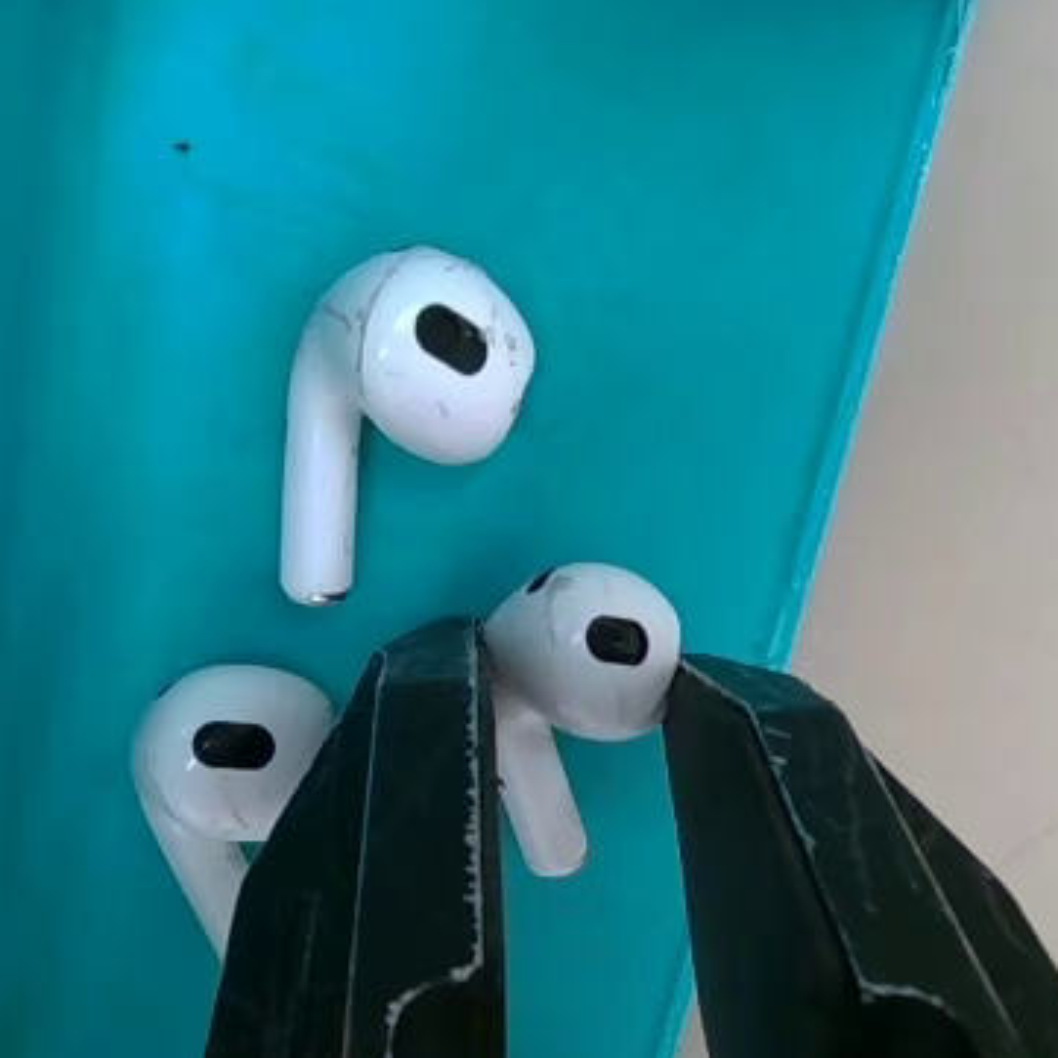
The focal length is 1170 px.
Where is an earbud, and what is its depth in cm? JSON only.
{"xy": [414, 344], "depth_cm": 8.8}
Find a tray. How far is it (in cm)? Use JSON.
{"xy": [136, 121], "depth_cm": 8.9}
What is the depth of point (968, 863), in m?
0.07
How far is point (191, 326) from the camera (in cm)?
9.4
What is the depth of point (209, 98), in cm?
9.0
